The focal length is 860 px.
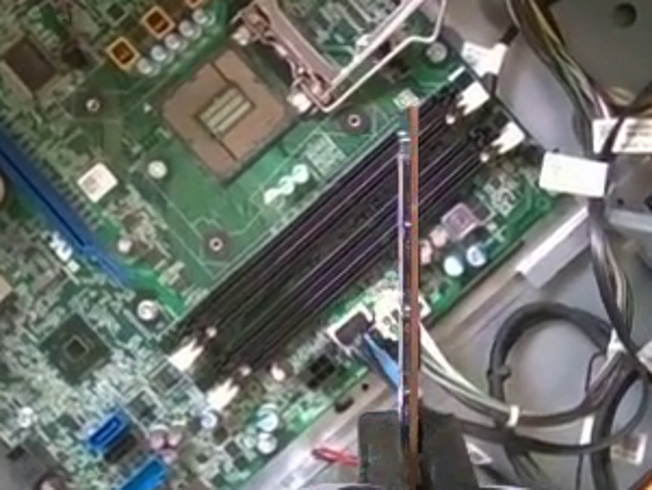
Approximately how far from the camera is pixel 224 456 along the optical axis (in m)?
0.359

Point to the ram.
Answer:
[408, 295]

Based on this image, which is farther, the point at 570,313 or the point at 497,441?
the point at 570,313

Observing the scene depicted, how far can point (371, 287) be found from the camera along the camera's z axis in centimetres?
34.5

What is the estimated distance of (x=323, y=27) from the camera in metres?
0.338

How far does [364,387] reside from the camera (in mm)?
363

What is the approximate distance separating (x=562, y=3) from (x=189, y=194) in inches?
6.77

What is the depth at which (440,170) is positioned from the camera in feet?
1.110

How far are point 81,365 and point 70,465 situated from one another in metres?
0.042

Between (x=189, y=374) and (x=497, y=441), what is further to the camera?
(x=189, y=374)

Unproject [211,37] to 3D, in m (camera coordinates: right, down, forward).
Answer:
(-0.046, -0.083, 0.340)

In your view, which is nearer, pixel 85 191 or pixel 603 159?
pixel 603 159

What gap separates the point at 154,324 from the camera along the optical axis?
35.4 centimetres

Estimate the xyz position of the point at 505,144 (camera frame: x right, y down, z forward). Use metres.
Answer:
(0.069, -0.039, 0.327)

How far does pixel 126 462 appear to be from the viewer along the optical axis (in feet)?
1.177

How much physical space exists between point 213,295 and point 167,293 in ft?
0.069

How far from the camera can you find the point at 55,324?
35.5 cm

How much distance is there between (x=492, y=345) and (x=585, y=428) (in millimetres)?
50
